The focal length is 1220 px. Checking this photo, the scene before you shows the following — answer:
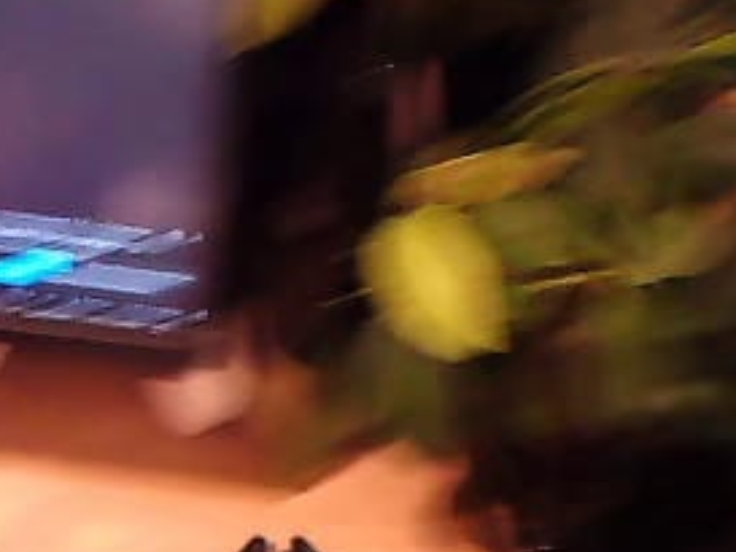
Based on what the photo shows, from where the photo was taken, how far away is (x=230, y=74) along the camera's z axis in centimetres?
38.5

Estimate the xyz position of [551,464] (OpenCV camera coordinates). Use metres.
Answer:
(0.077, 0.080, 0.523)

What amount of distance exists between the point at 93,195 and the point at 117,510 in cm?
18.5

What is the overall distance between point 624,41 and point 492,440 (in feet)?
0.531

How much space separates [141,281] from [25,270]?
0.135 feet

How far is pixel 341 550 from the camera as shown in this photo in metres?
0.533

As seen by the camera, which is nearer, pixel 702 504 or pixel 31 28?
pixel 31 28

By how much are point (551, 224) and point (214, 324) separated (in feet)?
0.403

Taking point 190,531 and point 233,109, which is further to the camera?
point 190,531

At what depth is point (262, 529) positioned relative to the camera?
1.761 ft

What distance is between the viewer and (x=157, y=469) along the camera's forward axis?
0.557 metres

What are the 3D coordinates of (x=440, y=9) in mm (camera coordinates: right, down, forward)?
(27, -101, 469)

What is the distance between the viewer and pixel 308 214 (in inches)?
20.81

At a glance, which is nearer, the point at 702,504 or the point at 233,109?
the point at 233,109

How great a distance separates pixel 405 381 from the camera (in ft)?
1.423

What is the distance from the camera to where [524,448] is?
0.521 m

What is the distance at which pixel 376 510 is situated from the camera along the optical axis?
1.821 ft

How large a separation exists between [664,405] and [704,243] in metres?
0.087

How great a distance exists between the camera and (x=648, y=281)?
384 mm

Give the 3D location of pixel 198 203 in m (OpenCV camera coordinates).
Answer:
(-0.057, -0.025, 0.408)

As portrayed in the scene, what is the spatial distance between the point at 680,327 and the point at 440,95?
0.407ft
